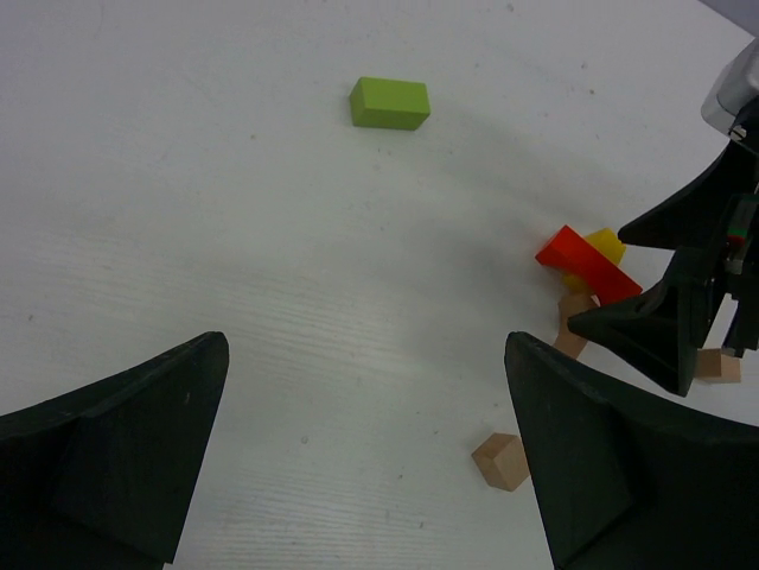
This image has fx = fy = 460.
1. Hauling the yellow block at (605,240) over to the green block at (383,103), which side of the yellow block at (605,240) is the trailing side, left or right?
right
2. To line the brown cube at (499,457) up horizontally with the green block at (383,103) in the image, which way should it slide, right or left?
left
3. If y counts upward from the bottom of the image, does min(y of the yellow block at (605,240), y of the brown cube at (499,457)) equal the y of the yellow block at (605,240)?
no
4. For someone facing the lens head-on, which arm, right or left, would have to reach across their body to touch the yellow block at (605,240)?
right
5. From the camera's perspective, should a hand pushing the brown cube at (499,457) sideways toward the gripper start on its right or left side?
right
